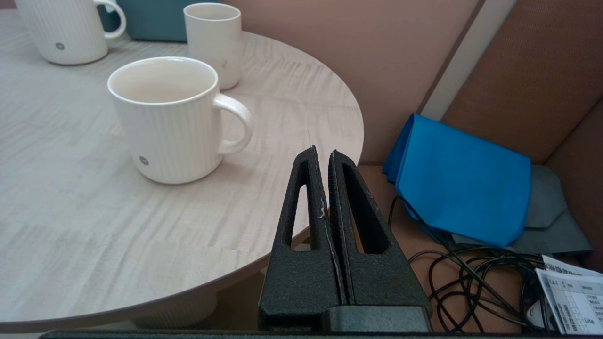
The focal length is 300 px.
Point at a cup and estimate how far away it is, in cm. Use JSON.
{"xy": [170, 120], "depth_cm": 22.9}
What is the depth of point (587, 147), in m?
0.568
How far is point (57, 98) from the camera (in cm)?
35.8
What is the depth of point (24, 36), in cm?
48.5
